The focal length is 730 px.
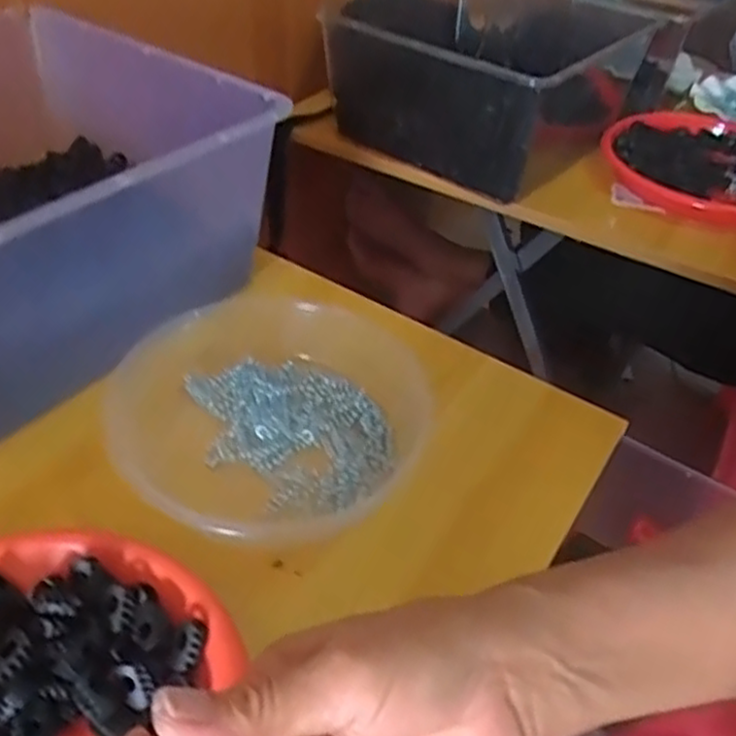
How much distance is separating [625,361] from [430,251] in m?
0.388

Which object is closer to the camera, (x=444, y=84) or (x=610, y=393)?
(x=444, y=84)

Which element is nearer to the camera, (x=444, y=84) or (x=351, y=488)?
(x=351, y=488)

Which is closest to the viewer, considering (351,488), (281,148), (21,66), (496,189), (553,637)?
(553,637)

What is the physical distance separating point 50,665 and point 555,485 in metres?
0.347

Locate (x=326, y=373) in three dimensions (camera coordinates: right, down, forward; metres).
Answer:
(-0.028, 0.004, 0.500)

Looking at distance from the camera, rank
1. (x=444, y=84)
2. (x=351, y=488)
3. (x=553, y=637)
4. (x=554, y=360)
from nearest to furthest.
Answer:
(x=553, y=637) < (x=351, y=488) < (x=444, y=84) < (x=554, y=360)

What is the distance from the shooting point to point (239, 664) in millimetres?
329

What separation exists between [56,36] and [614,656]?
61.7 cm

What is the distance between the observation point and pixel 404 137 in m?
0.843

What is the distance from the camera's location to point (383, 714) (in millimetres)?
231

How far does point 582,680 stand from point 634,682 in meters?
0.027

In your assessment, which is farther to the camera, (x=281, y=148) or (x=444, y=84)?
(x=281, y=148)

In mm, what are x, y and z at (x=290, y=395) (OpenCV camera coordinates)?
(-50, 18, 475)

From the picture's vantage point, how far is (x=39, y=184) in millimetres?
588

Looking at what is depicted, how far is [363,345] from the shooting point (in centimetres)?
48.4

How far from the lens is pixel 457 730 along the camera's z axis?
24.7 cm

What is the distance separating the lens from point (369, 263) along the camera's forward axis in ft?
3.997

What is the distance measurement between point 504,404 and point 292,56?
0.703 metres

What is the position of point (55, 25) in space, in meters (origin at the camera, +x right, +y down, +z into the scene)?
(-0.258, -0.282, 0.600)

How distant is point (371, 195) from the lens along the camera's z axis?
1138mm

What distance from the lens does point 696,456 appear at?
1344mm

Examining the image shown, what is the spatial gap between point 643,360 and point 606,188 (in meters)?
0.497
